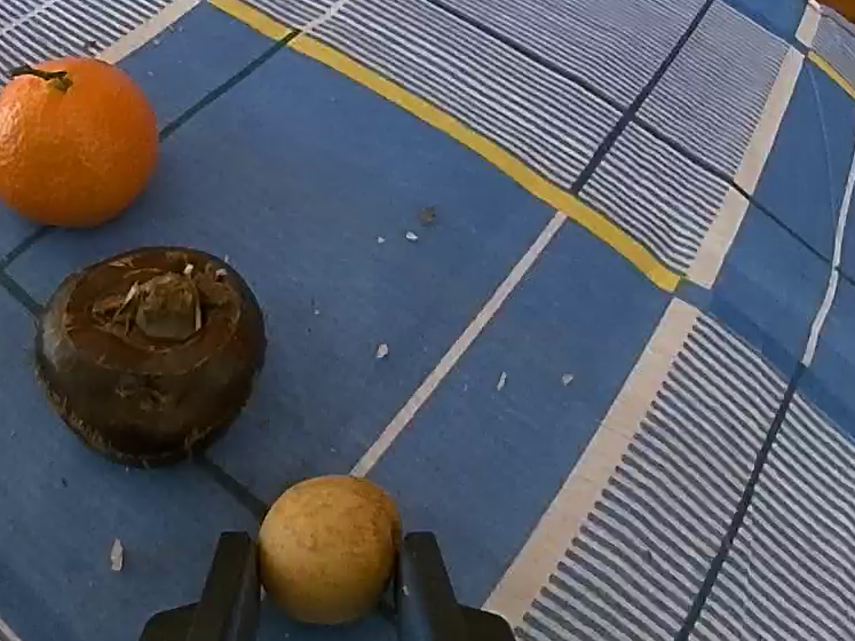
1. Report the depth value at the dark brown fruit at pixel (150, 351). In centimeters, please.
13
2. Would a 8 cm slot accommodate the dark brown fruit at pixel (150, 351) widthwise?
Yes.
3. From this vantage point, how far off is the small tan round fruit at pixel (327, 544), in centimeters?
11
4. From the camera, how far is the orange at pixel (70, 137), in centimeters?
14
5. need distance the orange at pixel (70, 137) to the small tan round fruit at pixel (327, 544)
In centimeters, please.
10
